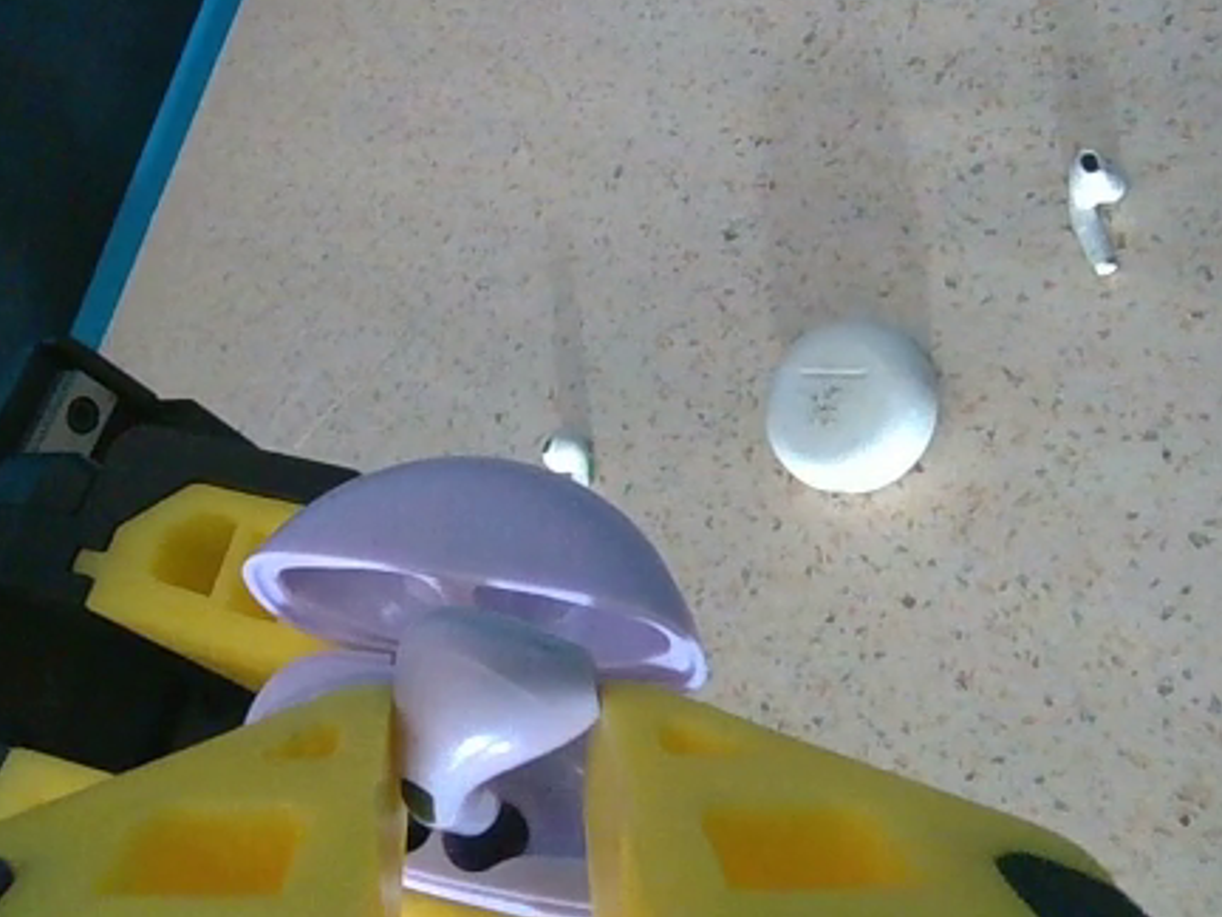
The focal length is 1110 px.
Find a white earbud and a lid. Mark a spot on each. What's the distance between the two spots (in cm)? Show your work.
White earbud: pixel (1093, 182), depth ≈ 28.2 cm
Lid: pixel (504, 536), depth ≈ 10.3 cm
Difference across the image ≈ 16.5 cm
Depth difference = 28.2 - 10.3 = 17.9 cm
Total distance = √(difference across the image² + depth difference²) = √(16.5² + 17.9²) = 24.3 cm
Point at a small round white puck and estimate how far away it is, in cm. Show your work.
Pixel: (855, 408)
Edges: (767, 406), (937, 406)
Apparent span = 937 - 767 = 170 px
Actual span ≈ 4.6 cm
Depth = focal length · actual span / apparent span = 1110 · 4.6 / 170 = 30.0 cm
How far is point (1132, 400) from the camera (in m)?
0.272
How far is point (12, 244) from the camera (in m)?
0.761
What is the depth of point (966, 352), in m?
0.306
